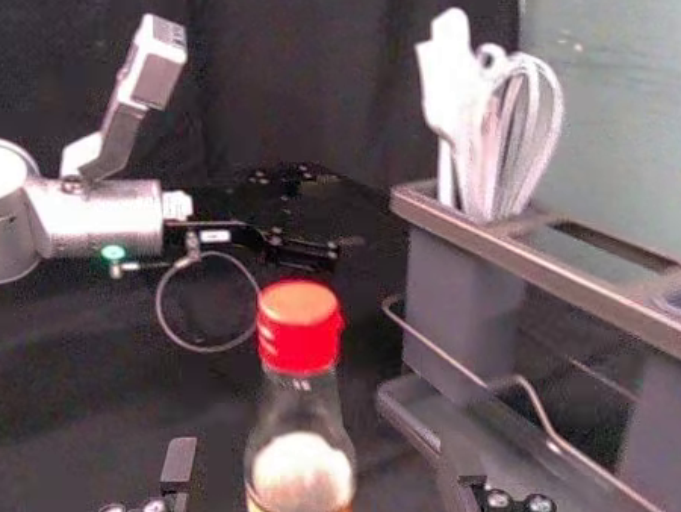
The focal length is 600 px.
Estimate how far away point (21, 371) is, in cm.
46.2
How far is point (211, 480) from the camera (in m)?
0.361
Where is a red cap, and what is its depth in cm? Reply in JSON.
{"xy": [298, 315], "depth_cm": 21.1}
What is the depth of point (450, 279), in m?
0.338
